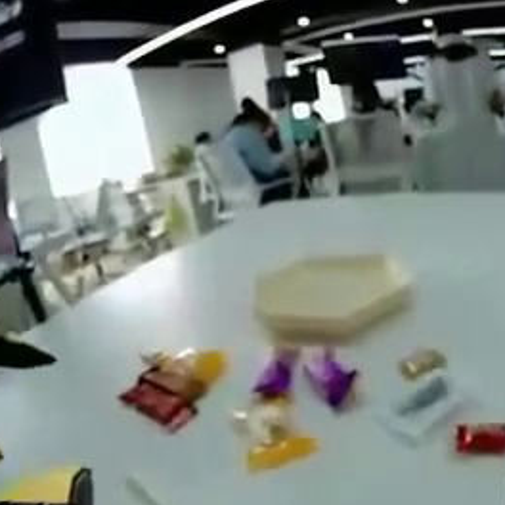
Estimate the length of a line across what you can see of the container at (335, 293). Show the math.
True span ≈ 19.9 cm
Opposite edges: (253, 303), (409, 294)
Apparent span = √((409 − 253)² + (303 − 294)²) = 156 px
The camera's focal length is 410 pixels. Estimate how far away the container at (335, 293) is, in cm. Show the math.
Depth = focal length × true span ÷ apparent span = 410 × 19.9 ÷ 156 = 52.3 cm
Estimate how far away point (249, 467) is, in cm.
28.8
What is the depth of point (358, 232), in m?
0.843
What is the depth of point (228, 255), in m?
0.850
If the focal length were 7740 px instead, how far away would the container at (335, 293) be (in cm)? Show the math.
Depth = focal length × true span ÷ apparent span = 7740 × 19.9 ÷ 156 = 987.3 cm
